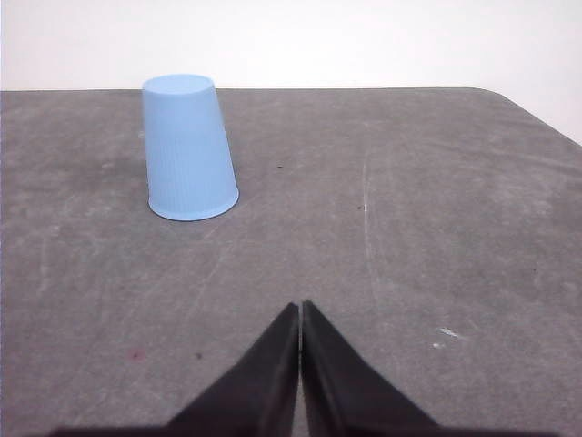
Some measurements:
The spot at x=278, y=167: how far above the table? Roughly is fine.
Its height is 0 cm.
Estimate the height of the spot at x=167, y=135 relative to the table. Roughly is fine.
Its height is 7 cm.
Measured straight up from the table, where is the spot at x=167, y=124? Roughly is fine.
It's 8 cm up.
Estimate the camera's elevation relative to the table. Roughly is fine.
The camera is at 21 cm.
